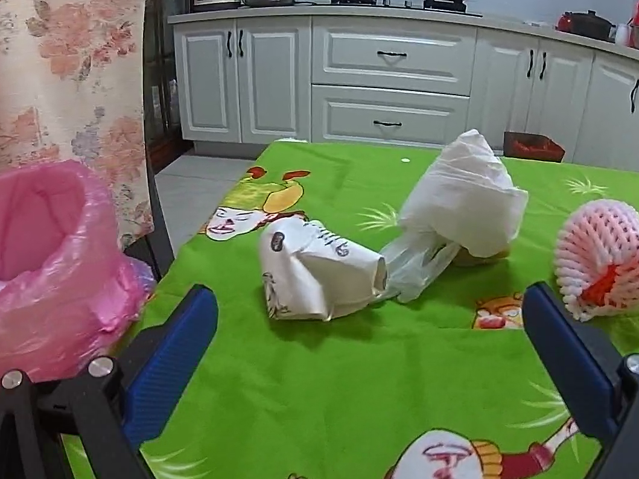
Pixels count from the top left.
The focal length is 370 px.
### Ignore everything else; how wide is the crumpled white paper wrapper, in centimeters? Digits only.
8.1

### For this image, determine the depth of the white plastic bag. Answer in centimeters. Digits only.
23.1

